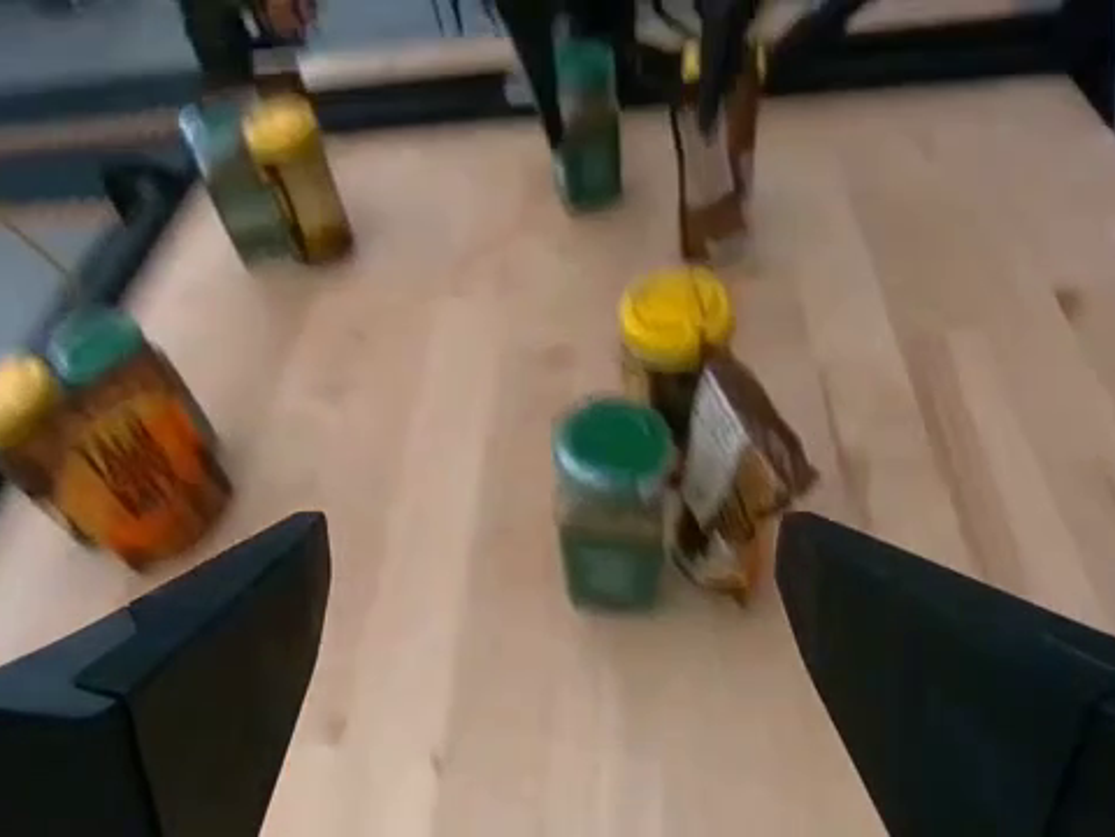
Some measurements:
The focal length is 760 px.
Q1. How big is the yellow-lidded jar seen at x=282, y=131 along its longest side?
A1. 11.5 cm.

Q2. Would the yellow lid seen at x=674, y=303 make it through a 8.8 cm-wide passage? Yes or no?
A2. Yes.

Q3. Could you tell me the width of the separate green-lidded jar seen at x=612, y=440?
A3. 4.0 cm.

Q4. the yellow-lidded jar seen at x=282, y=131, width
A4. 4.0 cm.

